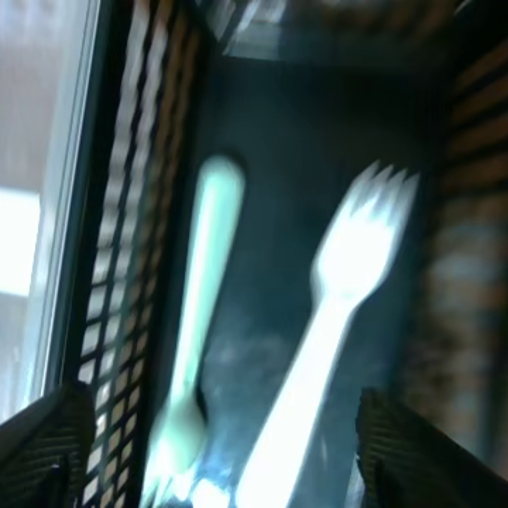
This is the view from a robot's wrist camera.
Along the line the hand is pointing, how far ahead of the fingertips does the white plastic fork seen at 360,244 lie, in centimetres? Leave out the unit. 10.7
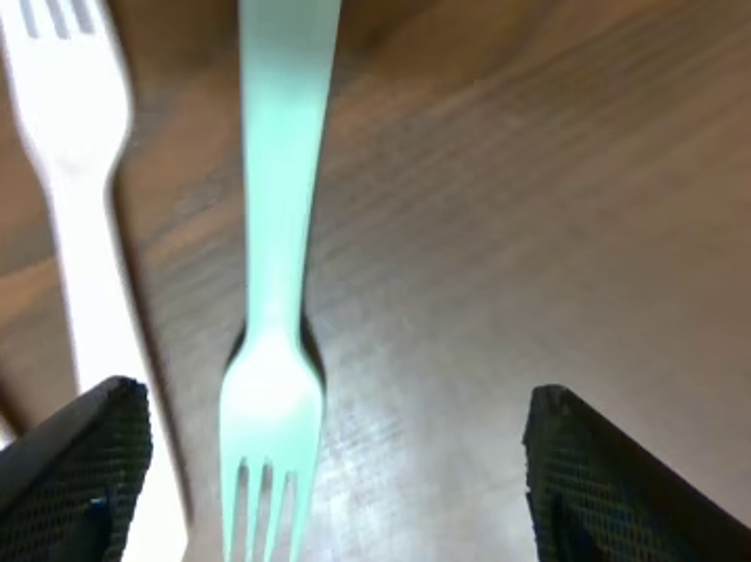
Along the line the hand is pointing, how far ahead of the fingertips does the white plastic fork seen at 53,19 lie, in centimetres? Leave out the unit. 8.2
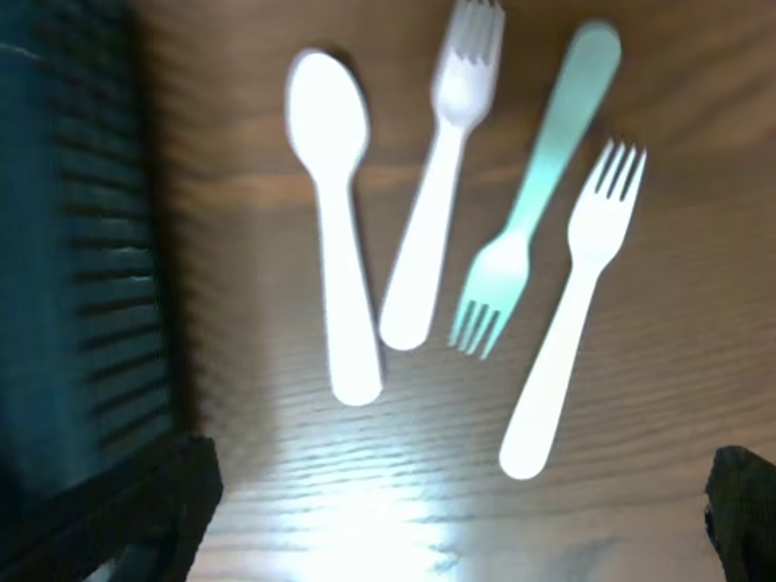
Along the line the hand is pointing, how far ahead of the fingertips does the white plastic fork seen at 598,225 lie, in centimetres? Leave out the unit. 16.4
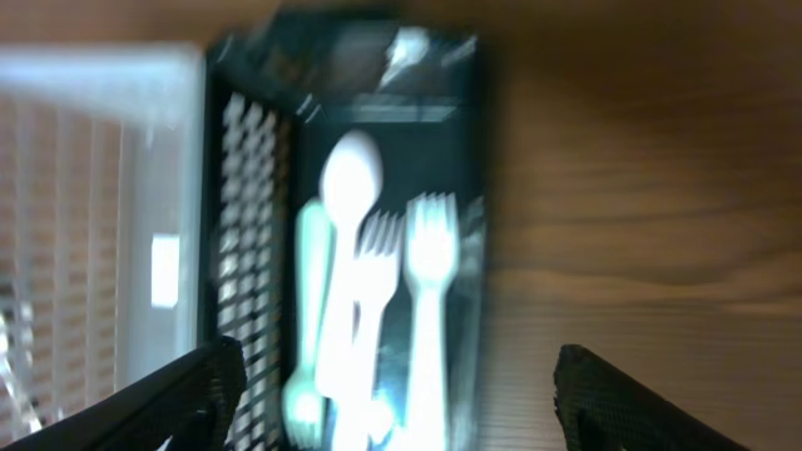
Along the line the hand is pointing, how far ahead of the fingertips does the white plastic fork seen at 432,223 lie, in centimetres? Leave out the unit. 14.7
